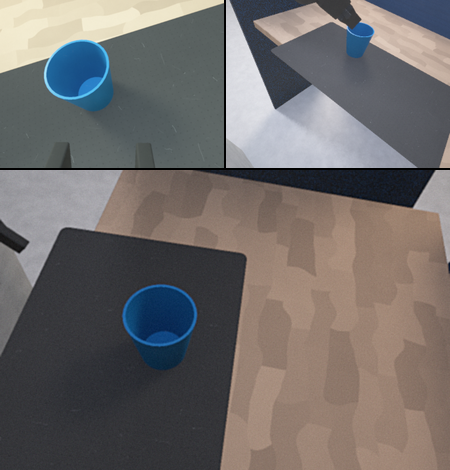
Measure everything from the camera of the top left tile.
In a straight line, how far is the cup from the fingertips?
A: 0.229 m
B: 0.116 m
A: 0.229 m
